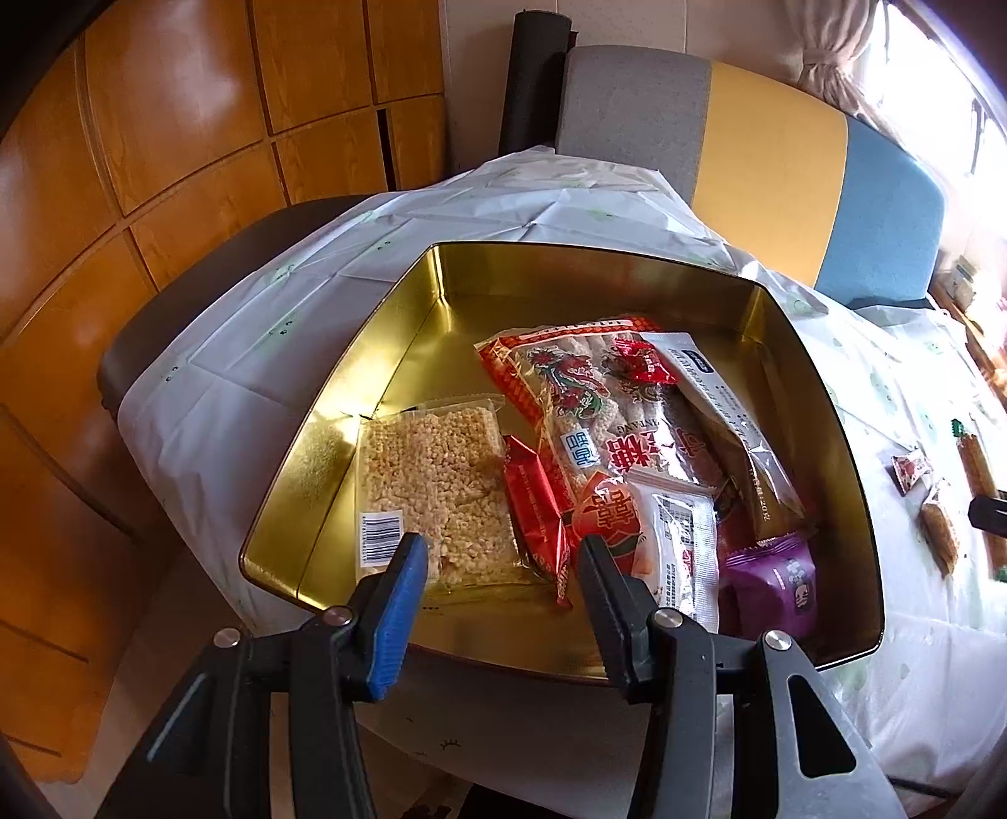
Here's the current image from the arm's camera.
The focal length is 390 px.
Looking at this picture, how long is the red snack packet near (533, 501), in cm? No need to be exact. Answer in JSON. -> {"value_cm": 7}
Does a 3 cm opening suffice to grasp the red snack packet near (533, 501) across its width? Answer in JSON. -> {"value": true}
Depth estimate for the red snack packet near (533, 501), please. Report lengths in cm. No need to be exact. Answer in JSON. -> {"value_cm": 16}
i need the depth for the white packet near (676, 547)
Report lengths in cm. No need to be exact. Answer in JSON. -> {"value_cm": 15}
